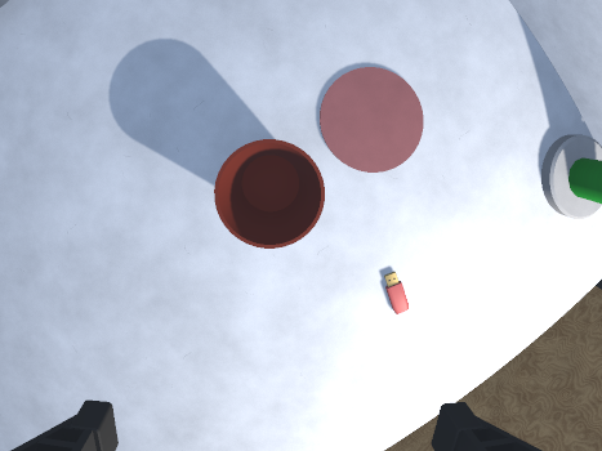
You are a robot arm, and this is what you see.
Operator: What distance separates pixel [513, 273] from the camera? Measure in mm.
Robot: 451 millimetres
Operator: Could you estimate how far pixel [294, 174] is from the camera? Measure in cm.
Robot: 41.3 centimetres
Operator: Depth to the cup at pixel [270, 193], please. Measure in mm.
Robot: 415 millimetres
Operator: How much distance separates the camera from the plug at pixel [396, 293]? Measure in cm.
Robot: 43.7 centimetres
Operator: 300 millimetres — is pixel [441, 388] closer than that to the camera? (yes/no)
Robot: no
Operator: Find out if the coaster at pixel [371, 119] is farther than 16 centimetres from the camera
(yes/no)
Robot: yes
